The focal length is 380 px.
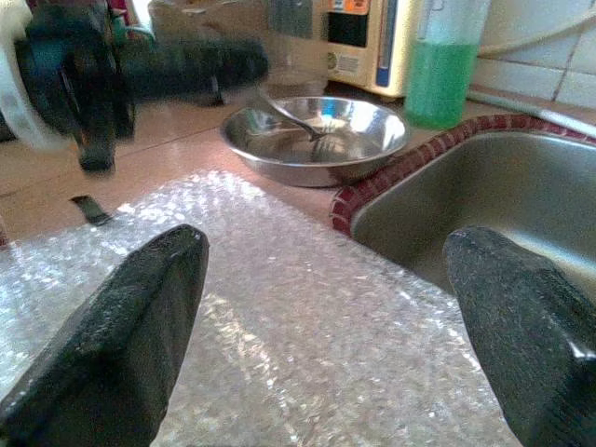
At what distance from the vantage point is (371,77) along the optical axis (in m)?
0.42

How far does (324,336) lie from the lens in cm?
16.1

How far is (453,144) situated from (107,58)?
32.8cm

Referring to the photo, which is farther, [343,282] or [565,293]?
[343,282]

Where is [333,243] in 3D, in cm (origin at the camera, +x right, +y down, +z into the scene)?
(2.0, 1.3, 21.2)

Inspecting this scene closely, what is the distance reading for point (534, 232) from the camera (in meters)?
0.44

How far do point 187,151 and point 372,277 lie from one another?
0.793 feet

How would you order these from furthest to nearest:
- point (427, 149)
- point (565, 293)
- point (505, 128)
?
point (505, 128) > point (427, 149) > point (565, 293)

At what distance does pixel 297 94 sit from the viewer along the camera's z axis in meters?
0.45

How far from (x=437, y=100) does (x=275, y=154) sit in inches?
6.79

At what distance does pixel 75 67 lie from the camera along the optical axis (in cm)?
16.5

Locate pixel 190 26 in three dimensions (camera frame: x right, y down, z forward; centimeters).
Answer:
(-11.8, -21.4, 41.2)

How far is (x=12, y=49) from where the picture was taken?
6.01 inches

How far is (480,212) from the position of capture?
45.0 centimetres

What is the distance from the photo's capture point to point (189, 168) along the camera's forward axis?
329mm

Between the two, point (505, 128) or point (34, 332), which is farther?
point (505, 128)

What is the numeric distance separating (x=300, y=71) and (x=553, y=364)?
438 mm

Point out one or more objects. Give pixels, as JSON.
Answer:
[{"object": "fork", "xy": [287, 114]}]
